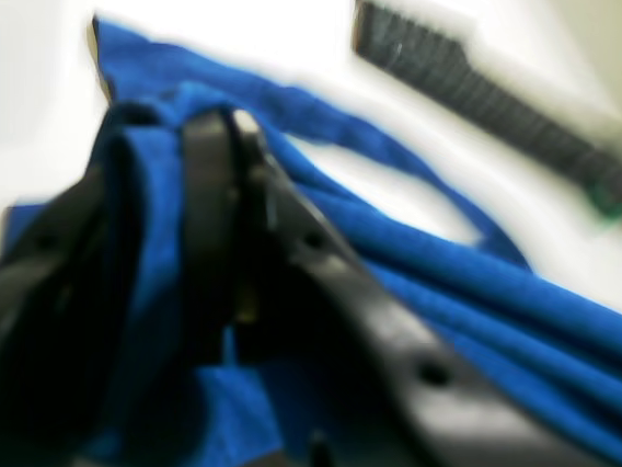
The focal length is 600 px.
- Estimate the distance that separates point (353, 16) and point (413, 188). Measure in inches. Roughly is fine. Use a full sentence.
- Point (413, 188) lies at a distance from point (353, 16) of about 9 in.
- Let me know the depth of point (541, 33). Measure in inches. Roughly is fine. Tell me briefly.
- The camera depth at point (541, 33) is 37 in.
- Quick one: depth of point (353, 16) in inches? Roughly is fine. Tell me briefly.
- Along the camera's viewing axis, point (353, 16) is 26 in out.
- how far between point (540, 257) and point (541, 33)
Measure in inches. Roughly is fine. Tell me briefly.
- Straight-line distance, point (540, 257) to point (541, 33): 17 in.
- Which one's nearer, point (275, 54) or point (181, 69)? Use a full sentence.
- Of point (275, 54) and point (181, 69), the shallower in depth is point (181, 69).
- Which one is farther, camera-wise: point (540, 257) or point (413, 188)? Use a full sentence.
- From the camera's viewpoint, the farther of point (540, 257) and point (413, 188) is point (540, 257).
